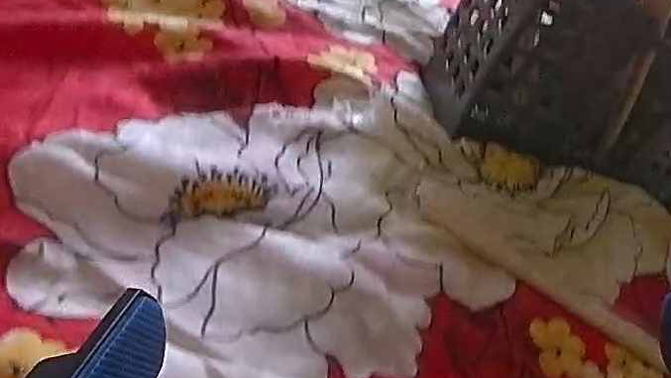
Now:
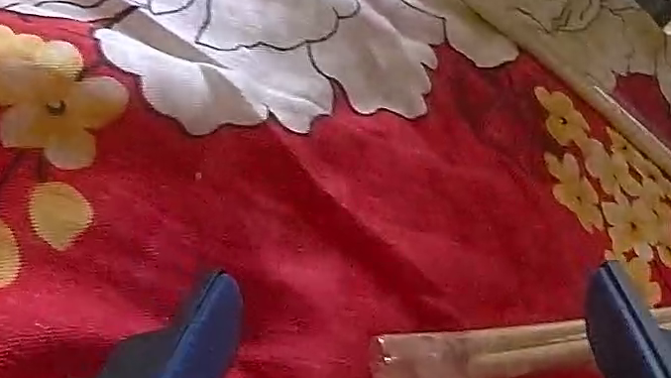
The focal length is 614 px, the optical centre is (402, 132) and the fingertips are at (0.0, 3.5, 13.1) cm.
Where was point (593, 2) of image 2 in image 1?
[600, 207]
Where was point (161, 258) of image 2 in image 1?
out of view
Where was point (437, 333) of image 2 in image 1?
out of view
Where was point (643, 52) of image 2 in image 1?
[652, 247]
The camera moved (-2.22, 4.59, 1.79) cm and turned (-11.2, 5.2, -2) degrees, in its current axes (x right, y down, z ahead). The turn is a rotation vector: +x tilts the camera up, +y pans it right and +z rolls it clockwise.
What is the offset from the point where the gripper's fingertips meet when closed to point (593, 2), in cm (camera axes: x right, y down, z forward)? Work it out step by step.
Match in image 1: (600, 207)
Lens distortion: too large to triangulate
Depth by eye ≈ 28.8 cm
Right of the camera ≈ 9.4 cm
Down from the camera ≈ -6.4 cm
Offset = (right, down, depth) − fingertips = (9.4, -6.4, 28.8) − (0.0, 3.5, 13.1) = (9.4, -9.9, 15.7) cm
Between the fingers? no
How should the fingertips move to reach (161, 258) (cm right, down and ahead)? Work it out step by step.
Match in image 1: out of view, so can't triangulate
Depth by eye ≈ 11.1 cm
Right of the camera ≈ -4.7 cm
Down from the camera ≈ 2.4 cm
Offset = (right, down, depth) − fingertips = (-4.7, 2.4, 11.1) − (0.0, 3.5, 13.1) = (-4.7, -1.1, -2.0) cm
Between the fingers? maybe
